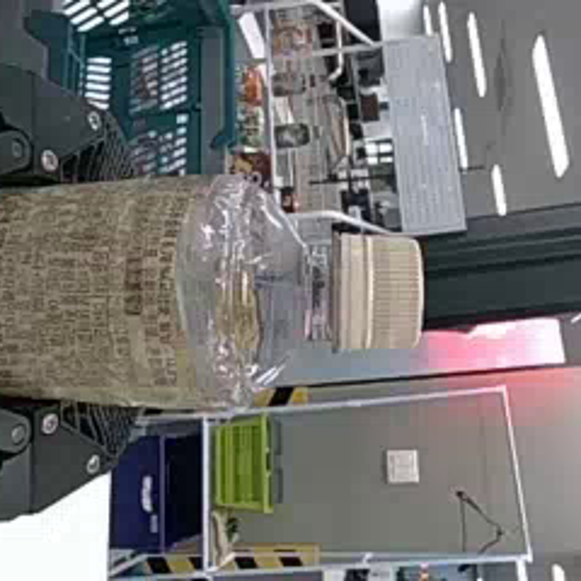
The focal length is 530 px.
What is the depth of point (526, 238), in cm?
152.1
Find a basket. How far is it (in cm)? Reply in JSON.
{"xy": [240, 439], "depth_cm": 192.6}
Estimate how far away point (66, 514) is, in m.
0.639
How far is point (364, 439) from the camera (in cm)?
216.6
